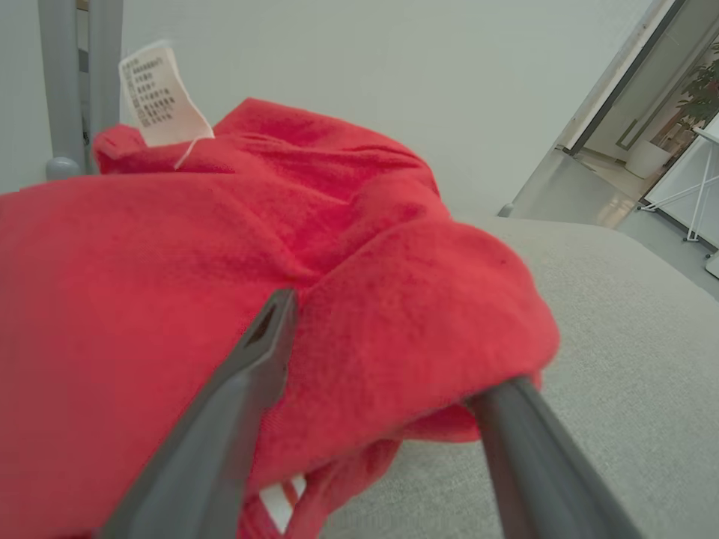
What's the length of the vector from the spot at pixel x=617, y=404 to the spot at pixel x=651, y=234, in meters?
About 3.073m, straight-line.
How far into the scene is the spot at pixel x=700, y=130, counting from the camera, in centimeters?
Somewhere near 277.1cm.
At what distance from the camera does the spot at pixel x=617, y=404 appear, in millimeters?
Approximately 300mm.
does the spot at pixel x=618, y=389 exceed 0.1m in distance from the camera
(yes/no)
Yes.
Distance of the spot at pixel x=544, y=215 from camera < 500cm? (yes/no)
Yes.
